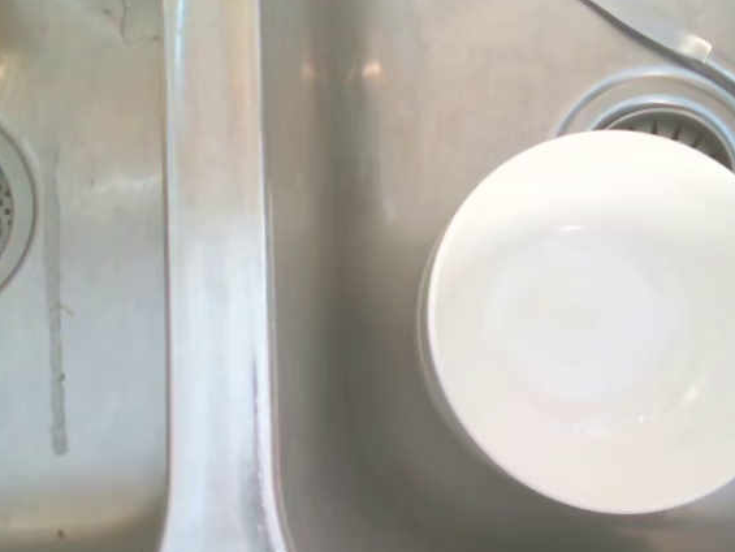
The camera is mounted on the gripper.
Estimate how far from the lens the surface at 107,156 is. 44.6 centimeters
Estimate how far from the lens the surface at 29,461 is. 43.7 centimeters
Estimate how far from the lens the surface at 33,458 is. 43.7 centimeters
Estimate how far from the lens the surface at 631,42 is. 43.5 centimeters
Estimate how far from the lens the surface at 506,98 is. 43.6 centimeters
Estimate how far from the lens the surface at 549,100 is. 43.5 centimeters
